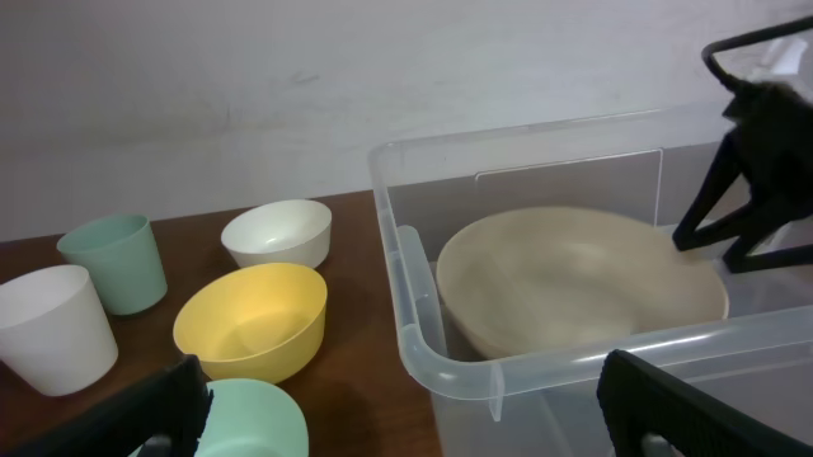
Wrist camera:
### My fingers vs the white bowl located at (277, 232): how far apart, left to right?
Left by 158 millimeters

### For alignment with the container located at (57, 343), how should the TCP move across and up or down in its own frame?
Left by 261 millimeters / down by 138 millimeters

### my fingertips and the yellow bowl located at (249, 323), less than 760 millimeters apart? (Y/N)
Y

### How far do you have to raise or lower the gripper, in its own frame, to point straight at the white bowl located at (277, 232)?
Down by 151 millimeters

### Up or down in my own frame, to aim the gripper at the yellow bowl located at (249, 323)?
Down

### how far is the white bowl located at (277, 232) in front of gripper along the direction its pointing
375 millimeters

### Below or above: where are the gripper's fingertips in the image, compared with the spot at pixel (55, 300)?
Below

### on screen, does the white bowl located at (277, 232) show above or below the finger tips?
Above

